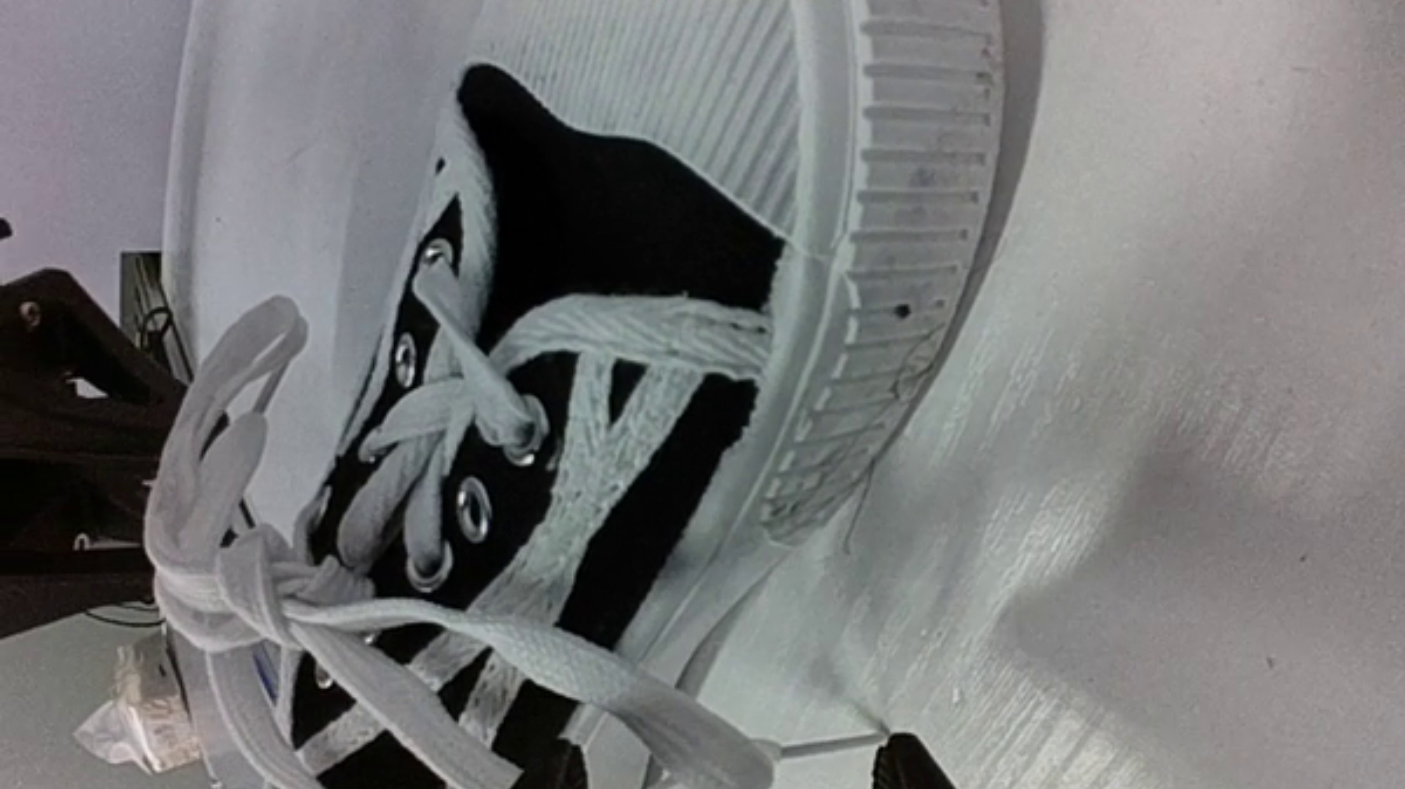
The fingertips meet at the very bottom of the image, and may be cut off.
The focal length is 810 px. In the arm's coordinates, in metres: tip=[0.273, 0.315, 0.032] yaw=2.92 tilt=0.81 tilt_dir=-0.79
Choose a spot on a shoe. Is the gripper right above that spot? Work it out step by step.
Shoe: at (710, 172)
Where the gripper would land: (750, 766)
Gap right in the image ≈ 0.002 m
Gap up in the image ≈ 0.072 m
Image right, in the arm's axes = (cos(yaw), sin(yaw)) = (cos(2.92), sin(2.92)) = (-0.976, 0.220)
Image up, in the arm's axes = (-sin(yaw), cos(yaw)) = (-0.220, -0.976)
Move = gap right × image right + gap up × image up = 0.002 × (-0.976, 0.220) + 0.072 × (-0.220, -0.976) = (-0.018, -0.070) m
Goal = tip + move = (0.273, 0.315) + (-0.018, -0.070) = (0.255, 0.245) m
Distance to move = √((-0.018)² + (-0.070)²) = 0.072 m
Lined up (within 0.02 m)? 0.072 ≥ 0.02, so no
